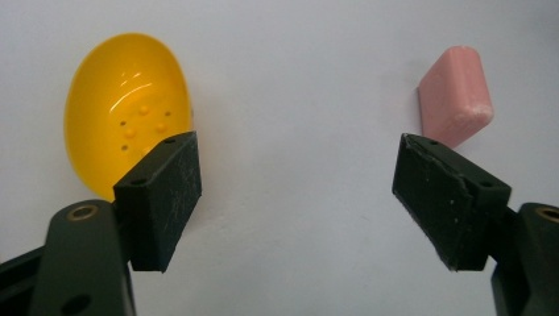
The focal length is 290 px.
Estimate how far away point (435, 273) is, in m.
0.21
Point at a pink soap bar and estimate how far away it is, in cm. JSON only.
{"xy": [455, 102], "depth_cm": 21.8}
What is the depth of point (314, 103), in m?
0.26
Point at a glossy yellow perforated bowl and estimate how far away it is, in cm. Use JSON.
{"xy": [128, 102], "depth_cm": 21.2}
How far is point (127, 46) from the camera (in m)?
0.20
